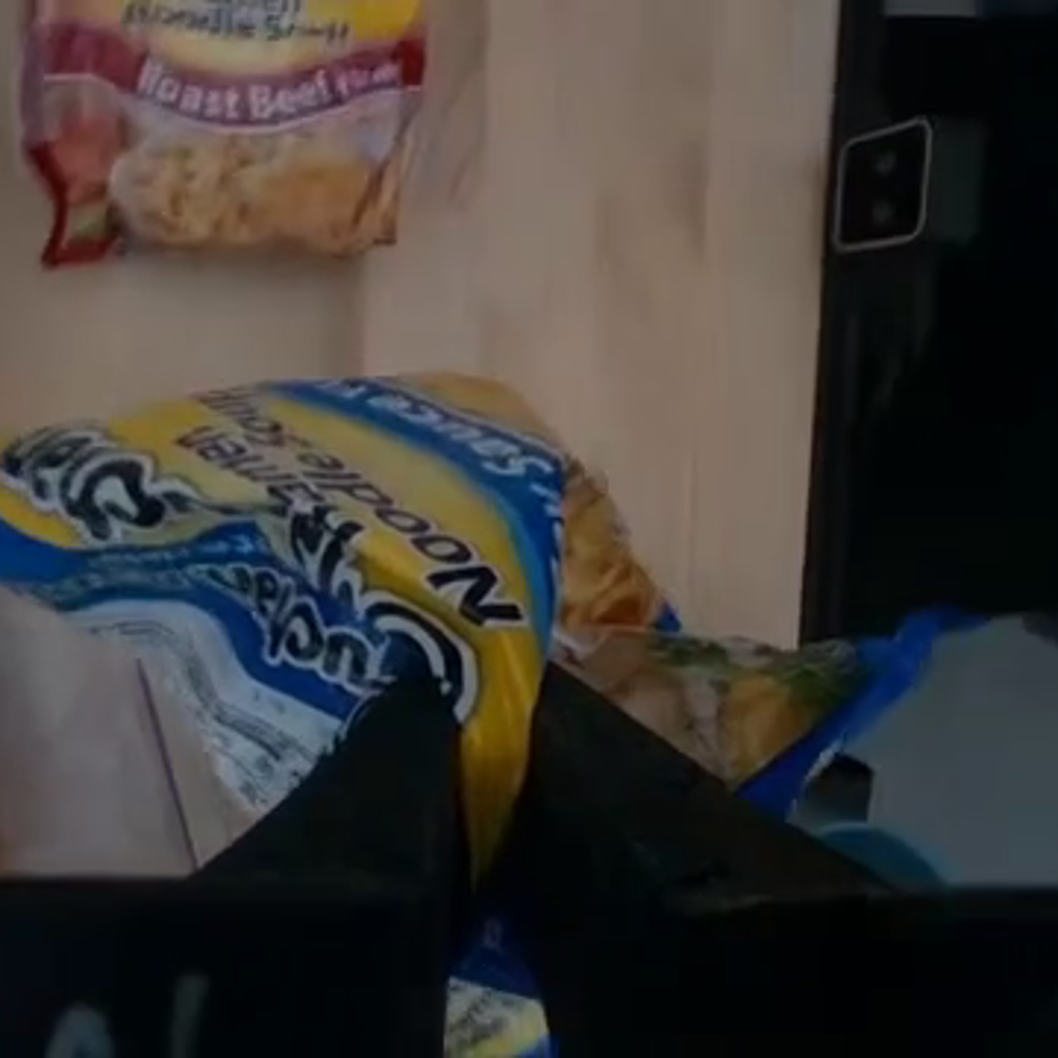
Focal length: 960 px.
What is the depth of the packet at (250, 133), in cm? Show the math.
True span ≈ 11.9 cm
Edges: (24, 133), (409, 133)
Apparent span = 409 - 24 = 385 px
Distance from the camera = focal length * true span / apparent span = 960 * 11.9 / 385 = 29.7 cm
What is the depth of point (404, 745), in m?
0.080
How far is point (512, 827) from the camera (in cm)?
9.0
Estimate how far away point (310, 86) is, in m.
0.295
